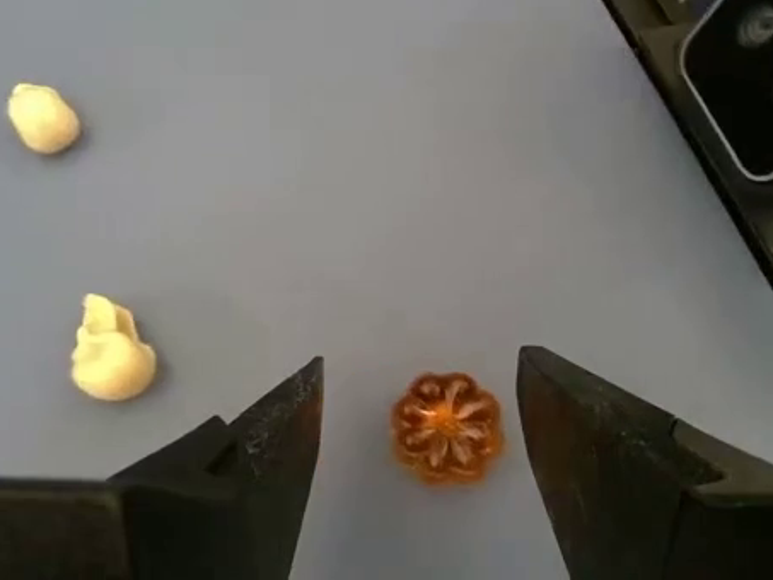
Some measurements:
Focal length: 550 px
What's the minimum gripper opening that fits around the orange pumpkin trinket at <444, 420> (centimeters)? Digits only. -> 2.2
